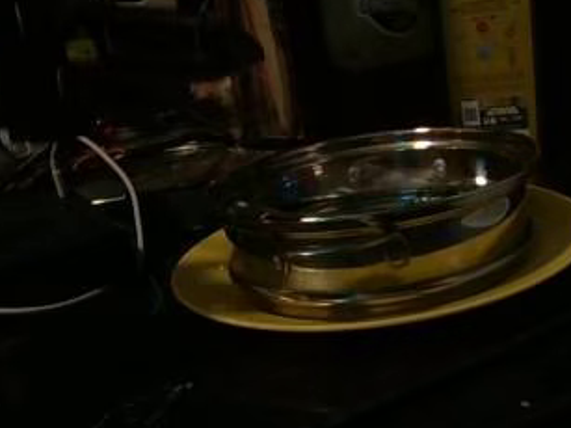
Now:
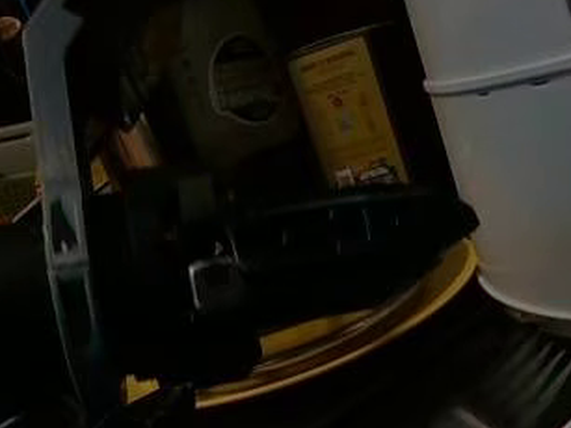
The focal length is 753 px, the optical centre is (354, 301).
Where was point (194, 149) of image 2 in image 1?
[324, 48]
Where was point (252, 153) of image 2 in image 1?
[381, 64]
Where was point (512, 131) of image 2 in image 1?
out of view
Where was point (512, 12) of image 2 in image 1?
out of view
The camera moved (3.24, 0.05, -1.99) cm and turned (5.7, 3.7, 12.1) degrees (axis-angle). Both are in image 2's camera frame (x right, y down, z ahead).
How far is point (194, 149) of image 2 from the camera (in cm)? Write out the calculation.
Same point in image 1: (324, 48)
Lens distortion: small
Without the rotation = (324, 48) rotated by (-5.7, -3.7, -12.1) degrees = (233, 144)
Disparity in x = 233 - 194 = 39 px
Pixels from centre = 233 - 354 = -121 px
Depth = (focal length * move right - pixels from centre * move ahead) / disparity = (753 * 3.24 - (-121) * (-1.99)) / 39 = (2439.72 - 240.79) / 39 = 2198.93 / 39 = 56.4 cm
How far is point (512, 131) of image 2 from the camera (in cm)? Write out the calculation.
Same point in image 1: out of view, so can't triangulate
Estimated depth: about 29.1 cm
